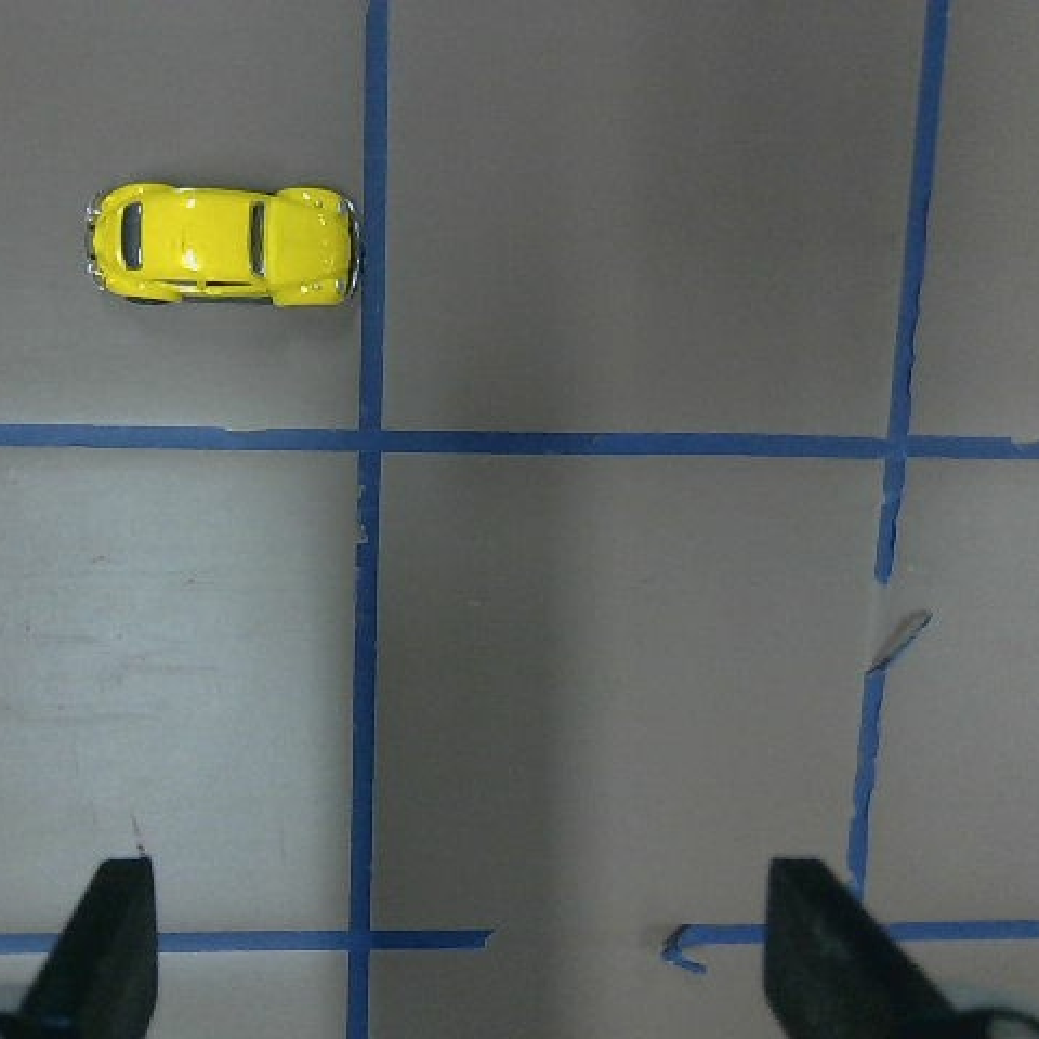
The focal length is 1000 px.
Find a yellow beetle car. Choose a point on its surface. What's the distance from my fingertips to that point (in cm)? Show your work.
Where the fingertips would meet: at (453, 882), depth ≈ 16.0 cm
Yellow beetle car: at (165, 243), depth ≈ 40.5 cm
Ahead = object depth - fingertip depth = 40.5 - 16.0 = 24.5 cm
Right of the fingertips ≈ -9.8 cm
Down from the fingertips ≈ -16.9 cm
Straight-line distance = sqrt(ahead^2 + right^2 + down^2) = sqrt(24.5^2 + (-9.8)^2 + (-16.9)^2) = 31.3 cm
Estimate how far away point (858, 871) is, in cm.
49.1
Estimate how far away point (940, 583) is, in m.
0.471
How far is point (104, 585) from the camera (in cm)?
45.1
